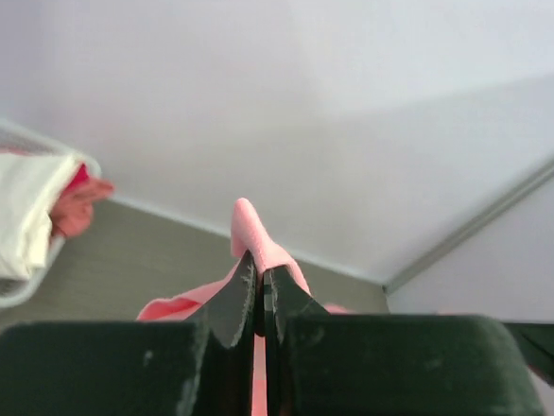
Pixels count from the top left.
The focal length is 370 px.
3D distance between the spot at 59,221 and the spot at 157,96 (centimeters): 28
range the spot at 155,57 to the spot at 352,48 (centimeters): 34
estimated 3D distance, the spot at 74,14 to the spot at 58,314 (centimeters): 48
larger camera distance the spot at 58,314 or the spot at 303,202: spot at 303,202
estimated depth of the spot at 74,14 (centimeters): 57
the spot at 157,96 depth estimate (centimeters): 68
